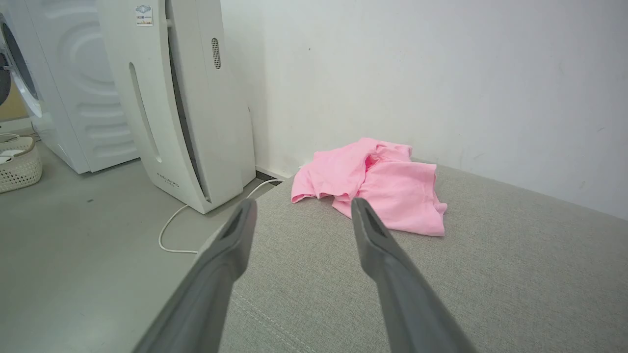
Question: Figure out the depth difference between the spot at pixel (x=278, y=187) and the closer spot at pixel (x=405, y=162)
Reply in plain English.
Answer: 11.1 cm farther.

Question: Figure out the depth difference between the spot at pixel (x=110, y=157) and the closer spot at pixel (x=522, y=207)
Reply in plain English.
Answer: 80.8 cm farther.

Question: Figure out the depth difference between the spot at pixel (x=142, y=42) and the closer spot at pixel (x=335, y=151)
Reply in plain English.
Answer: 15.0 cm farther.

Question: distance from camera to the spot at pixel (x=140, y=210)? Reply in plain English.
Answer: 98.7 cm, roughly.

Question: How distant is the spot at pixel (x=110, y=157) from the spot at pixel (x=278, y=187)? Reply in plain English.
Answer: Straight line: 118.3 cm.

